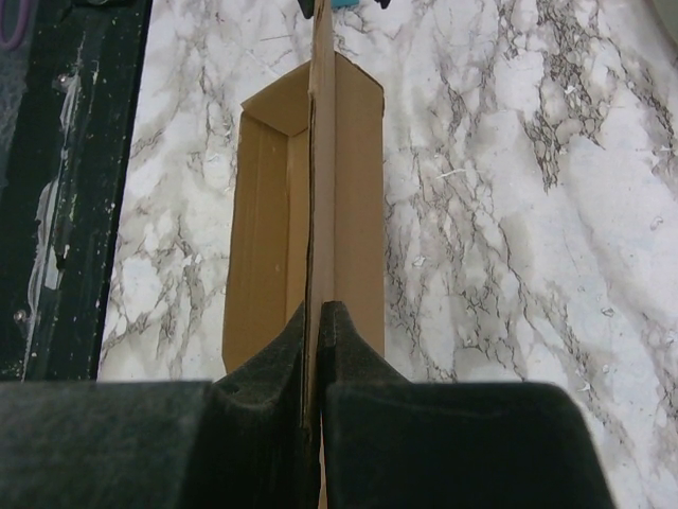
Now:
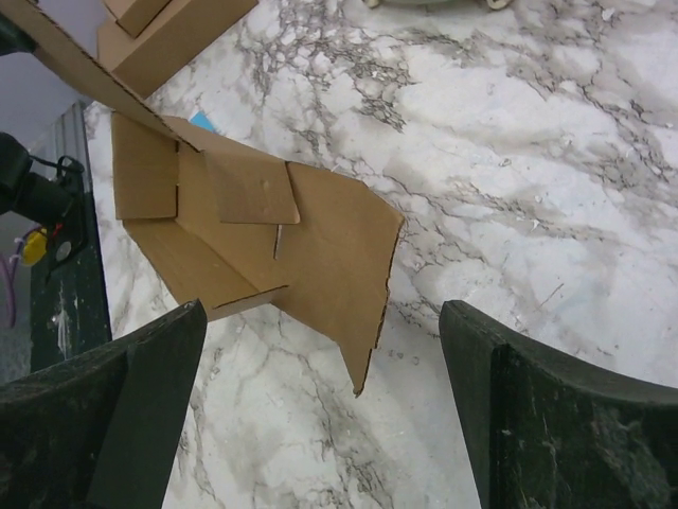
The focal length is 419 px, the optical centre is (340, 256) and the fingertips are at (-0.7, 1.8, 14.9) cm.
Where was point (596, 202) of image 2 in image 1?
[644, 410]
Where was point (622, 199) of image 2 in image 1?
[663, 425]
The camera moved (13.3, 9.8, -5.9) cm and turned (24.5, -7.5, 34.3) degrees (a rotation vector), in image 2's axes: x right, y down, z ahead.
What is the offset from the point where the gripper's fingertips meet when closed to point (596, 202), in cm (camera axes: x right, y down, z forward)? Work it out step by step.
Match in image 1: (644, 410)
Lens distortion: small
Corrected for the turn = (644, 410) rotated by (-24.5, 7.5, -34.3) degrees = (914, 373)
Parallax in x = 914 − 596 = 318 px
Pixels from centre = 914 − 340 = 574 px
Depth = (focal length × move right − pixels from centre × move ahead) ÷ parallax = (419 × 13.3 − 574 × (-5.9)) ÷ 318 = (5572.7 − (-3386.6)) ÷ 318 = 8959.3 ÷ 318 = 28.2 cm
Right of the camera ≈ 17.5 cm
Down from the camera ≈ -3.7 cm
From the fingertips = (right, down, depth) − fingertips = (17.5, -3.7, 28.2) − (-0.7, 1.8, 14.9) = (18.2, -5.5, 13.3) cm
Between the fingers? no
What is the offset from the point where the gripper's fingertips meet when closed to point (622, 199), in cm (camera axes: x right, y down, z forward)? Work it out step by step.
Match in image 1: (663, 425)
Lens distortion: small
Corrected for the turn = (663, 425) rotated by (-24.5, 7.5, -34.3) degrees = (957, 376)
Parallax in x = 957 − 622 = 335 px
Pixels from centre = 957 − 340 = 617 px
Depth = (focal length × move right − pixels from centre × move ahead) ÷ parallax = (419 × 13.3 − 617 × (-5.9)) ÷ 335 = (5572.7 − (-3640.3)) ÷ 335 = 9213 ÷ 335 = 27.5 cm
Right of the camera ≈ 18.8 cm
Down from the camera ≈ -3.8 cm
From the fingertips = (right, down, depth) − fingertips = (18.8, -3.8, 27.5) − (-0.7, 1.8, 14.9) = (19.5, -5.6, 12.6) cm
Between the fingers? no
